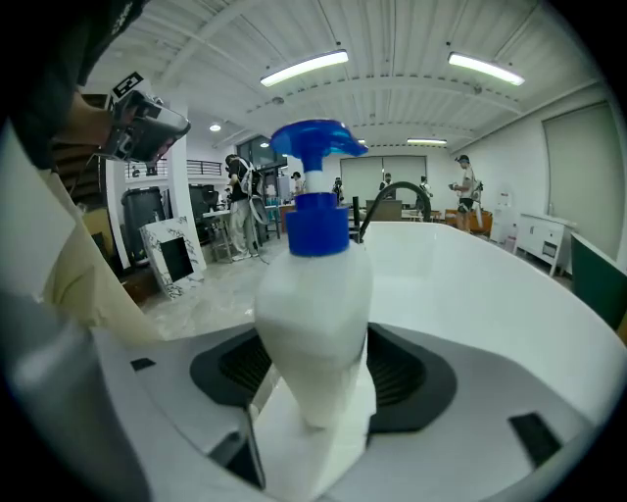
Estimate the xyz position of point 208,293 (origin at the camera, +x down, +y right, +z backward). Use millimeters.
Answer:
(457, -1177, -1365)

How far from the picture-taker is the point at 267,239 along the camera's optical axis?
11.449ft

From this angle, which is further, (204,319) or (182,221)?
(182,221)

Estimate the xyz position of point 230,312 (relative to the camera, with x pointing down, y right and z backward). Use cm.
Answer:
(51.4, -72.8, -110.0)

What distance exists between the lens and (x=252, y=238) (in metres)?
2.213

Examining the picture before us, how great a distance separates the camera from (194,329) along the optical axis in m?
0.885

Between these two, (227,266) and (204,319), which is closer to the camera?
(204,319)

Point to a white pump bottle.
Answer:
(314, 315)

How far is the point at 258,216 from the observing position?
2.103 meters

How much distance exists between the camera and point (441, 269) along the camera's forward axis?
2.773 feet

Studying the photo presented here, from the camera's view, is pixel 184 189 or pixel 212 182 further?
pixel 212 182

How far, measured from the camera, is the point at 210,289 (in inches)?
56.60

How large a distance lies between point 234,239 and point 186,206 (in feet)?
2.800

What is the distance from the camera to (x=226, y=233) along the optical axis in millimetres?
2241

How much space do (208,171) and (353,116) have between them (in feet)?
27.953

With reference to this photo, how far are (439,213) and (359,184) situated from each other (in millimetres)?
3071

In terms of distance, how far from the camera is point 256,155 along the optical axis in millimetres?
6954

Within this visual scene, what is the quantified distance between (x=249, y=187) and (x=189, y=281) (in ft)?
4.757
